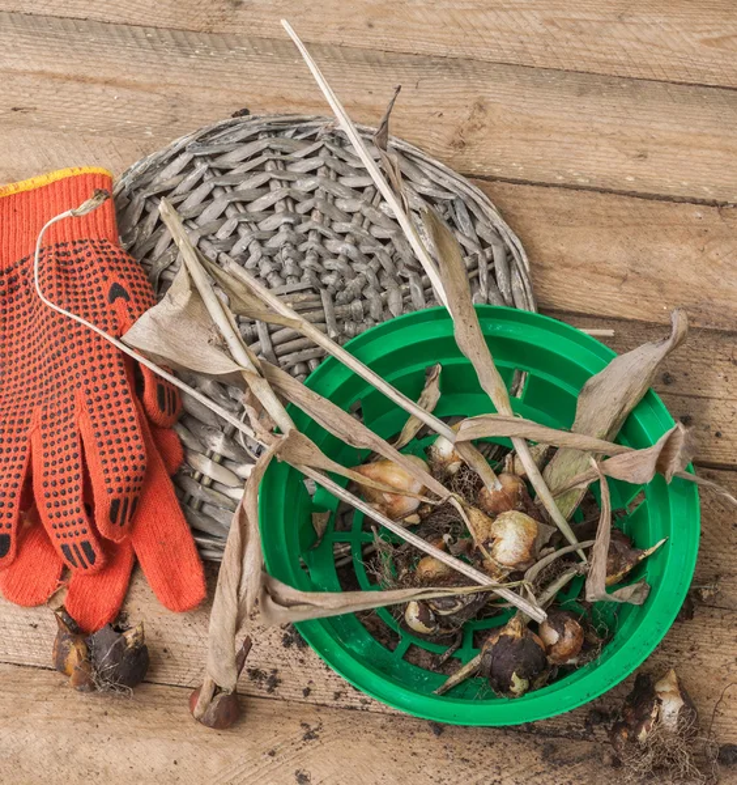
**Would a 100 millimetres slot accommodate the pile of bulbs in bowl near (497, 556) widthwise? True or false?**
False

**To pick up the woven wicker mat near (299, 257), how wide is it across? Use a full sentence.**
The woven wicker mat near (299, 257) has a width of 295 millimetres.

**I'm about to grab the bulb lying on wood near (657, 732). How wide is it? Use a full sentence.**
From the image, the width of the bulb lying on wood near (657, 732) is estimated at 67 millimetres.

